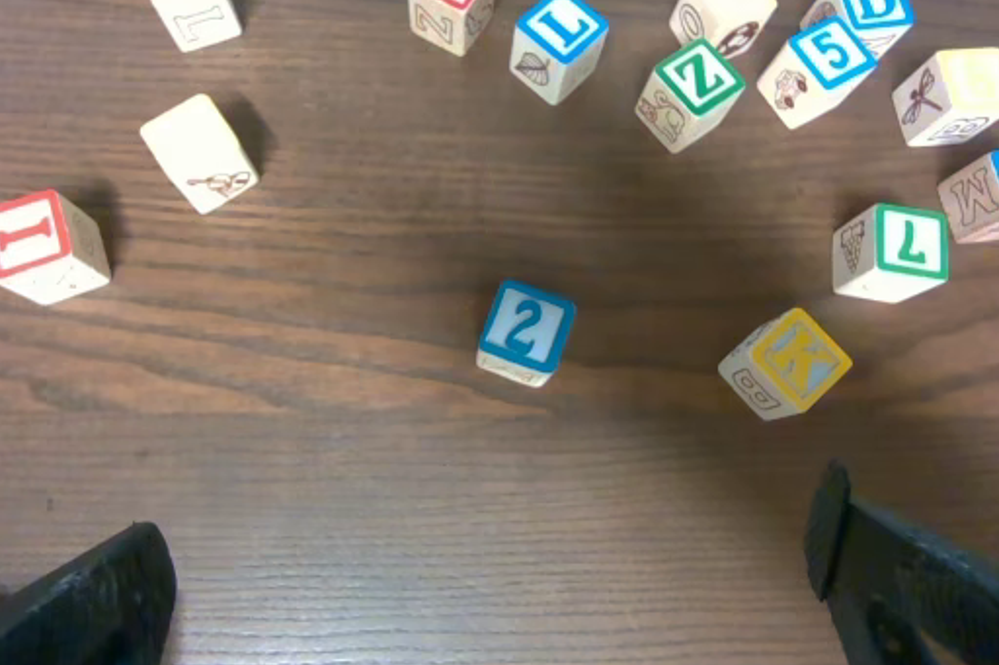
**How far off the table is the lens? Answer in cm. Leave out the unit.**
25.8

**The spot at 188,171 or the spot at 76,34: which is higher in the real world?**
spot at 188,171

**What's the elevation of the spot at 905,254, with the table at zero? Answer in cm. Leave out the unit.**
3.1

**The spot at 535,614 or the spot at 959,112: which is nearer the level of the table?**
spot at 535,614

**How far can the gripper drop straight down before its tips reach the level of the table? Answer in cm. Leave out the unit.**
15.7

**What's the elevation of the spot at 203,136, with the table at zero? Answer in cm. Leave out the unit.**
3.1

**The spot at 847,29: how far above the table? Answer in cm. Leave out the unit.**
3.1

